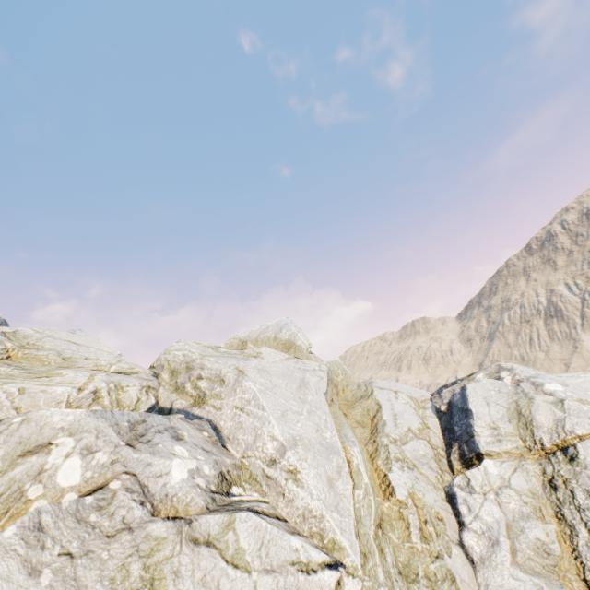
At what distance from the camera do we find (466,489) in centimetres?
886

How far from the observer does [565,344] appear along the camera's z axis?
5431 centimetres

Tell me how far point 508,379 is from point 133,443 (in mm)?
13328

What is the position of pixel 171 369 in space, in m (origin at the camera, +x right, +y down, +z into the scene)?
(-4.87, 2.94, 11.68)

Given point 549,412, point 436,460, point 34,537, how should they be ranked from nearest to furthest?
point 34,537 → point 549,412 → point 436,460

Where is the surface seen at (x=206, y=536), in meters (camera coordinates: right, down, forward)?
(-1.81, 4.92, 6.00)

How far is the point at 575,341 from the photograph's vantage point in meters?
52.9

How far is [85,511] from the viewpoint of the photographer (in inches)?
227

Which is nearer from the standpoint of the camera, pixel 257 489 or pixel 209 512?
pixel 209 512

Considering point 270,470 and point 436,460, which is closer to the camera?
point 270,470

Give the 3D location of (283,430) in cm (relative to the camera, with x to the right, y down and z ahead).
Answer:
(-34, 397, 862)

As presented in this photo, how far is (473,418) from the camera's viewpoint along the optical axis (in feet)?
34.7

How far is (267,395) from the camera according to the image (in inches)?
386

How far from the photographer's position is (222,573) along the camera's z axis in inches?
222

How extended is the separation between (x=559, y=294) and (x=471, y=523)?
246 feet

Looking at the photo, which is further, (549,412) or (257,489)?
(549,412)

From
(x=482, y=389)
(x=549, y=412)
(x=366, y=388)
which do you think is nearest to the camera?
(x=549, y=412)

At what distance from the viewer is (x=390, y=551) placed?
7297 mm

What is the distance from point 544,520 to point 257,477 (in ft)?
24.6

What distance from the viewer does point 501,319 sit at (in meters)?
74.2

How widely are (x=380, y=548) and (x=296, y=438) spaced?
3.18 metres

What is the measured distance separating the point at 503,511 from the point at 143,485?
9.28 m

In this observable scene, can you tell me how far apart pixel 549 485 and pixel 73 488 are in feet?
39.2
